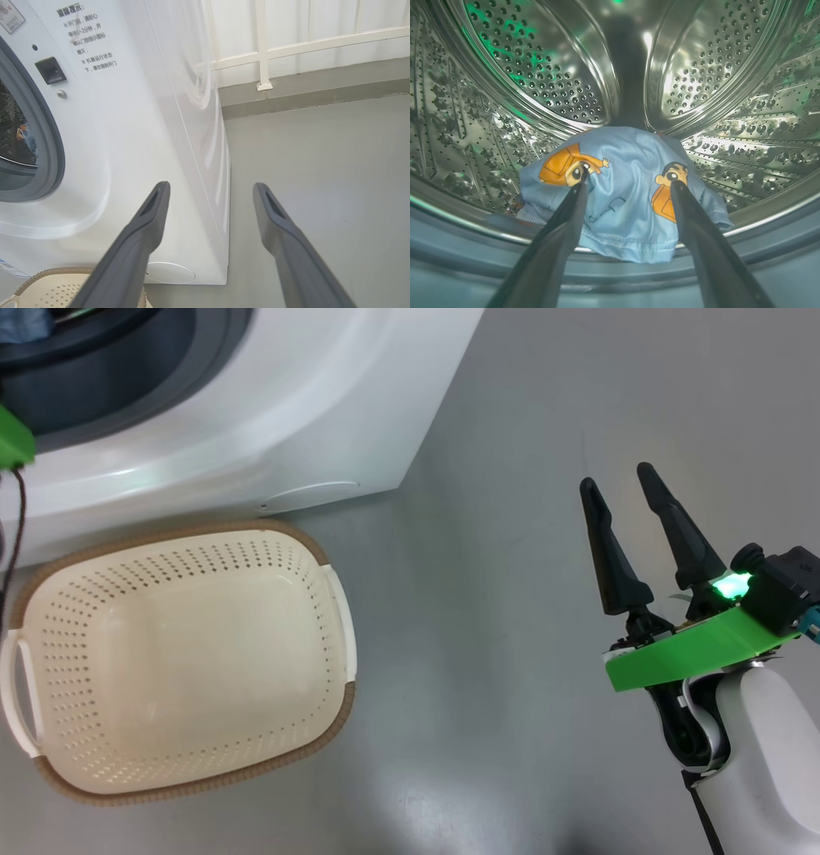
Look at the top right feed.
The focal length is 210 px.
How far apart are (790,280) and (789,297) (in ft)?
0.033

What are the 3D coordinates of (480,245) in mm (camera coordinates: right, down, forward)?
(-96, 65, 157)

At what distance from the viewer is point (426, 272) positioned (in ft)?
0.404

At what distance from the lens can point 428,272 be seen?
0.405ft

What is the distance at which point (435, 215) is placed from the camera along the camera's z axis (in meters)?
0.147

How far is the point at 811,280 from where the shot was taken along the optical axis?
117 mm

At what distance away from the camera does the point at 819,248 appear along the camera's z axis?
4.75 inches

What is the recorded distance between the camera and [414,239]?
0.419ft

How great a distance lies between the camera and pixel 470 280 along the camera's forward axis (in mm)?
136

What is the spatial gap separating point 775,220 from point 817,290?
2.00 inches

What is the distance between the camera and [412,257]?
0.398ft

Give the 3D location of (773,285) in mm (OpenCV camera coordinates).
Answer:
(105, 88, 129)

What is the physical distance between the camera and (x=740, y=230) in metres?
0.169

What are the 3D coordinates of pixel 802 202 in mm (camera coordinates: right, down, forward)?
(137, 36, 140)
